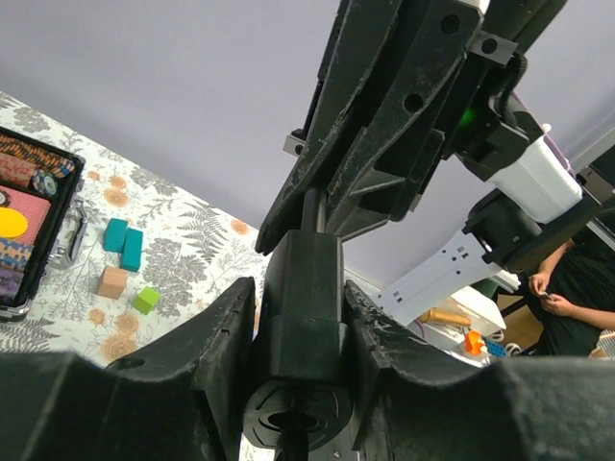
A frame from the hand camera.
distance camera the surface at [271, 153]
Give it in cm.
Around 79.9cm.
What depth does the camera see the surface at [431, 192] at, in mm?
Around 849mm.
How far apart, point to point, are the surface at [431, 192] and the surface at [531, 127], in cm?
Around 55.1cm.
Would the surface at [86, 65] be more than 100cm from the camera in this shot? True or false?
False.
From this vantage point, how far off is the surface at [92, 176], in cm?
Around 68.8cm.
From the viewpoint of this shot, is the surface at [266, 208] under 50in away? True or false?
True.
